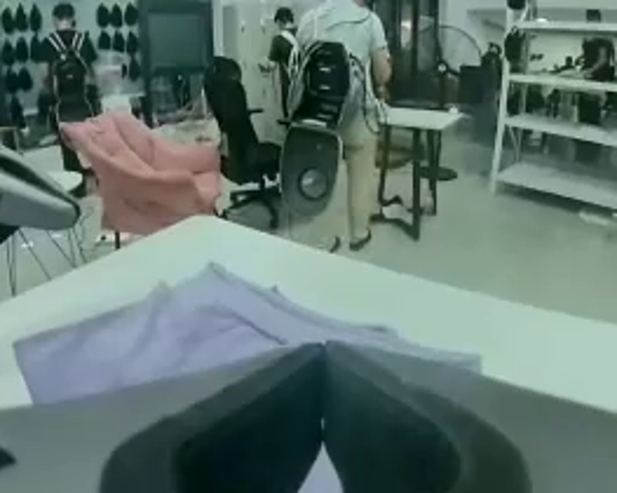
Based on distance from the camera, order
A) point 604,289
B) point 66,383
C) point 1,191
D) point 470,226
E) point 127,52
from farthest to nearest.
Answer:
1. point 127,52
2. point 470,226
3. point 604,289
4. point 66,383
5. point 1,191

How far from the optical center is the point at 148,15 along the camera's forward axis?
11.474 feet

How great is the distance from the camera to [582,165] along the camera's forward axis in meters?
2.842

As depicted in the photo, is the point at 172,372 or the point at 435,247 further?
the point at 435,247

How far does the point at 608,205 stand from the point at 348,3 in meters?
2.389

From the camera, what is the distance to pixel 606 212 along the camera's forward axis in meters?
2.312

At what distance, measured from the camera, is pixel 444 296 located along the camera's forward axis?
1.440ft

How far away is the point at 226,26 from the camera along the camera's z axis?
3.729m

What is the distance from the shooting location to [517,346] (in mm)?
355

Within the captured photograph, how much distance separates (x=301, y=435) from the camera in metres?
0.092

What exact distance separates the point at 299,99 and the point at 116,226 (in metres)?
1.127

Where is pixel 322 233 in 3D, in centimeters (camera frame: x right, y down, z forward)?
(8.1, -7.3, 206.3)

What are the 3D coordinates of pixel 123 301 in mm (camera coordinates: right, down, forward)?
(-244, 79, 450)

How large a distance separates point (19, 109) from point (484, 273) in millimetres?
4535

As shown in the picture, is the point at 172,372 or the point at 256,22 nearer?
the point at 172,372

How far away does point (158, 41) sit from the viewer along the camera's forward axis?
12.153 ft

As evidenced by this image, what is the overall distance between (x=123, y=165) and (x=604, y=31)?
319.3 cm

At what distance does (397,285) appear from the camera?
467 mm

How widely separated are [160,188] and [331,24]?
1127mm

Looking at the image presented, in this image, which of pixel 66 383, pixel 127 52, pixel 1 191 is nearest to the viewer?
pixel 1 191

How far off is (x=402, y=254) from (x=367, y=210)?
0.338 meters

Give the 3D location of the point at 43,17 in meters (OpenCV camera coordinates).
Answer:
(-2.921, -2.310, 2.803)

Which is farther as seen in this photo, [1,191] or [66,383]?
[66,383]
